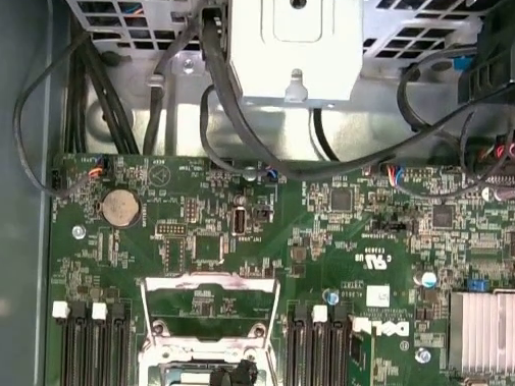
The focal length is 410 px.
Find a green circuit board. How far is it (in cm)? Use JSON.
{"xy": [154, 222], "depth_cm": 22.8}
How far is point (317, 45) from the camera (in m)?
0.15
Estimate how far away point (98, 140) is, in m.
0.24
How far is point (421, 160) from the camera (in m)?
0.24
